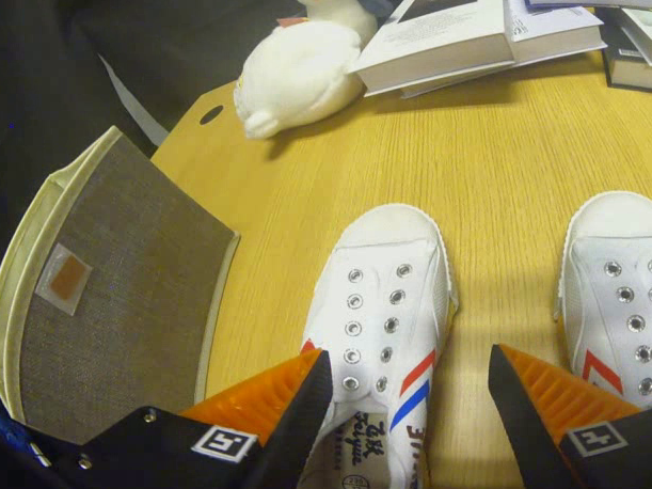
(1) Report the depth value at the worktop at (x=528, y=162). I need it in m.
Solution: around 0.233 metres
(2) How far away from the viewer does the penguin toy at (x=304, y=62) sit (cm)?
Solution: around 33.8 centimetres
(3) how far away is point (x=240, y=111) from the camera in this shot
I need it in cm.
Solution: around 39.9 centimetres
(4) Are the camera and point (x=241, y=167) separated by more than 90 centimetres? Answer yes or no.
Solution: no
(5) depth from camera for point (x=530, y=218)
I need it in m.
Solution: around 0.213 metres
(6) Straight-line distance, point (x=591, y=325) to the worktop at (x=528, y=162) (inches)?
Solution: around 6.6 inches
